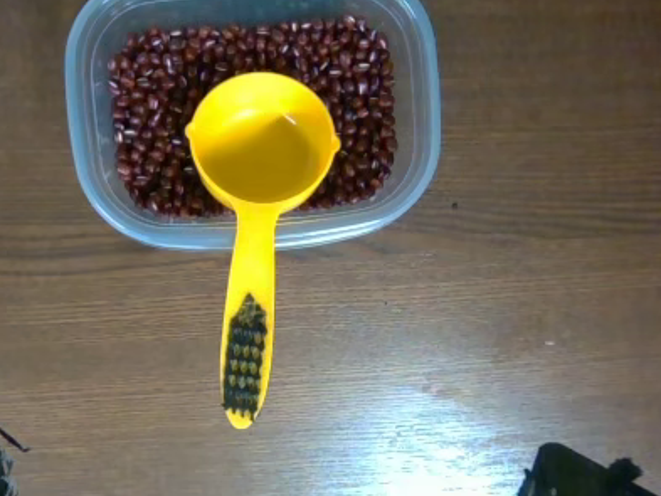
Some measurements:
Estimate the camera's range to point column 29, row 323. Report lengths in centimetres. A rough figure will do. 29 cm.
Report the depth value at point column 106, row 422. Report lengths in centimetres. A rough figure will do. 30 cm.
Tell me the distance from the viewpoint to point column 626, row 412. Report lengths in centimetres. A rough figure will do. 36 cm.
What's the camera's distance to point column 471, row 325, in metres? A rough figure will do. 0.34 m.
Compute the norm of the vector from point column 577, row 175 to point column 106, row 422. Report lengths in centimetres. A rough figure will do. 31 cm.
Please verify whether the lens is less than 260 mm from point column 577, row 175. No.
